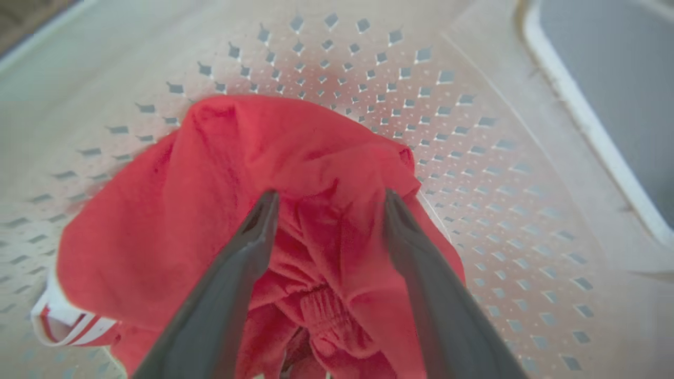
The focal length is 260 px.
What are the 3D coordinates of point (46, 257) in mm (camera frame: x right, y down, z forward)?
(-143, 37, 122)

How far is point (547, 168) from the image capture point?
11.8 cm

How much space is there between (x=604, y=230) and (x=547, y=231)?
0.03 m

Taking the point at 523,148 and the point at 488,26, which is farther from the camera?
the point at 523,148

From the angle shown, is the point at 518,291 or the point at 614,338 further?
the point at 518,291

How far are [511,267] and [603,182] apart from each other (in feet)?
0.29

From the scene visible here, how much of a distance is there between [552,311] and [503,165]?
3.55 inches

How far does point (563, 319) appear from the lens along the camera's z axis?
136mm

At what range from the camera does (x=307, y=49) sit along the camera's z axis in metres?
0.12

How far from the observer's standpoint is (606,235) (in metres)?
0.11

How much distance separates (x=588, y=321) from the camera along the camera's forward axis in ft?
0.40

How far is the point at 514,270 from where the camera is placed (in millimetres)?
167

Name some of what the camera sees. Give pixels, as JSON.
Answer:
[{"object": "bunched red clothes", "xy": [237, 157]}]

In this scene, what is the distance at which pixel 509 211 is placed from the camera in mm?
154

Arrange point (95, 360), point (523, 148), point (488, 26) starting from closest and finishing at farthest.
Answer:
1. point (488, 26)
2. point (523, 148)
3. point (95, 360)

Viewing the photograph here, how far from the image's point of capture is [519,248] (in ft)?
0.53

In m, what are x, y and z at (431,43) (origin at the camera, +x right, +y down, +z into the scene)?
(0.042, -0.060, 0.109)
